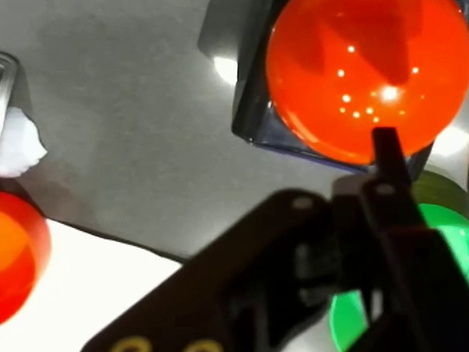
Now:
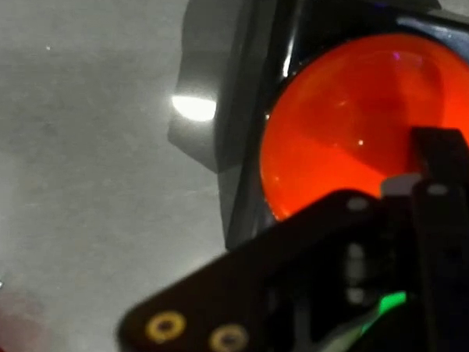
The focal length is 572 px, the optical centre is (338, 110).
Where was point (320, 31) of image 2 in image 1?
out of view
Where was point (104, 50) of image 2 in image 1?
out of view
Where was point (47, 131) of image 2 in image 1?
[98, 27]
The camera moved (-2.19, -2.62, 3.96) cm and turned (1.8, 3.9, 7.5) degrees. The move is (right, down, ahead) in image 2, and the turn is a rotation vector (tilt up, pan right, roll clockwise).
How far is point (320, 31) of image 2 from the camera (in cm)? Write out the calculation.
In image 1: out of view, so can't triangulate
Depth by eye ≈ 20.1 cm
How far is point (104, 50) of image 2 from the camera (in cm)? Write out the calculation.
In image 1: out of view, so can't triangulate
Depth by eye ≈ 25.9 cm
